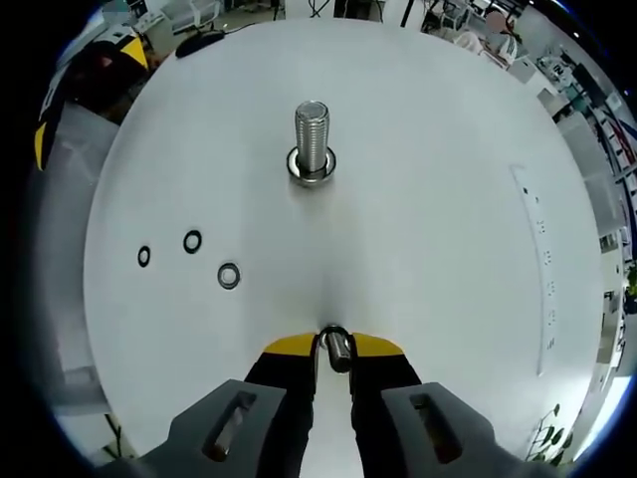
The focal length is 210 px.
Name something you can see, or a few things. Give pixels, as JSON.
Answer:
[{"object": "small bolt", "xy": [337, 349]}]

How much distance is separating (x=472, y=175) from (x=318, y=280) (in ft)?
0.600

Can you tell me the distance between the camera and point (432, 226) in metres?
0.154

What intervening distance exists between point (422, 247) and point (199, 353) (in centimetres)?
18.8

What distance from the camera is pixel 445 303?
0.460 feet

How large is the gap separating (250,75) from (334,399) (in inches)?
13.56

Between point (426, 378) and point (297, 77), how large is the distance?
32.5 cm

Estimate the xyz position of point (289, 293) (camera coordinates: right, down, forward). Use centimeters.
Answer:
(-2.5, 3.4, 13.7)

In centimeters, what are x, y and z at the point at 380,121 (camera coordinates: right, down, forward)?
(5.3, -11.7, 17.6)

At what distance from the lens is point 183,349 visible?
0.121 m

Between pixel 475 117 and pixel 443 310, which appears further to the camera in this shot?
pixel 475 117

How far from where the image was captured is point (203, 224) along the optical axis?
0.144m

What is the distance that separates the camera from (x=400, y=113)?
0.182 meters

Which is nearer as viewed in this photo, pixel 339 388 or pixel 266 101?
pixel 339 388

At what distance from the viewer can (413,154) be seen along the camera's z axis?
16.9cm

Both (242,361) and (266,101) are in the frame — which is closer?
(242,361)

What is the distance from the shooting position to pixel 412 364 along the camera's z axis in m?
0.129

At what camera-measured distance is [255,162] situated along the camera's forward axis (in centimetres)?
15.8
